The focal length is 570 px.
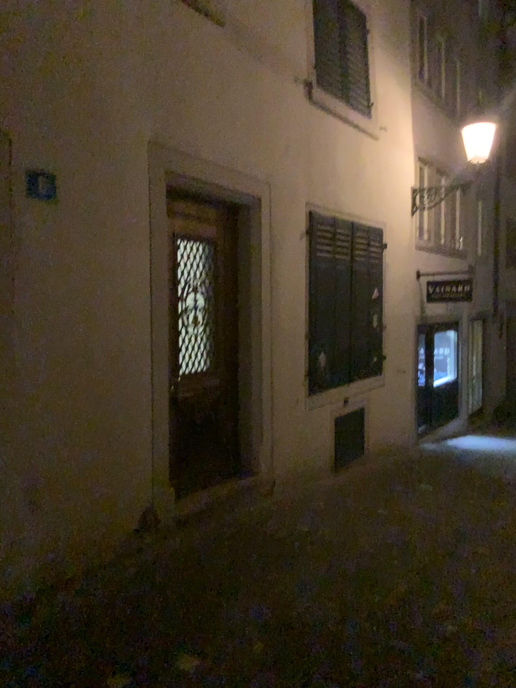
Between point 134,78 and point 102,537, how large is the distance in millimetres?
3095

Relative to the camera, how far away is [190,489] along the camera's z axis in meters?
4.84

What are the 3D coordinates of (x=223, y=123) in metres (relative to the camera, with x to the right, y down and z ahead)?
(-0.28, -1.76, 4.72)

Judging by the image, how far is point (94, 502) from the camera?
12.2 feet

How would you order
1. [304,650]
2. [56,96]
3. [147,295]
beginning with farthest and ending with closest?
[147,295] → [56,96] → [304,650]

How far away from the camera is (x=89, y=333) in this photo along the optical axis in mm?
3596

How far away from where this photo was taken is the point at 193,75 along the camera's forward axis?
446 cm

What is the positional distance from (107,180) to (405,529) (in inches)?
133

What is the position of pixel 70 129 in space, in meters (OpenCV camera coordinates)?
(-1.12, -1.24, 3.41)

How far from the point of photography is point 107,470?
381 centimetres

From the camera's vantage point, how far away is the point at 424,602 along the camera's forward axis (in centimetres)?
358

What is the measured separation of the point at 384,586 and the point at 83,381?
2368 mm

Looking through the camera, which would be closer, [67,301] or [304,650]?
[304,650]

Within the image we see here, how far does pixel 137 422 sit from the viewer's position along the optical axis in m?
4.11

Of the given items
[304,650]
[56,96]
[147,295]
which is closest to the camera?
[304,650]

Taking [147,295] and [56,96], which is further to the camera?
[147,295]

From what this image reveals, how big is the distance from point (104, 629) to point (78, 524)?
0.72 meters

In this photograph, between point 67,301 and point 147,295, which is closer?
point 67,301

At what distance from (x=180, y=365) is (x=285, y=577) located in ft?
6.51

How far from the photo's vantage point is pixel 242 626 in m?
3.15

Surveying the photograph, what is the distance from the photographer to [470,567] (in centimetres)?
394

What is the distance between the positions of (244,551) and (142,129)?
10.1 feet

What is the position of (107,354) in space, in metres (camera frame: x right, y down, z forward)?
(-0.99, 0.12, 3.78)
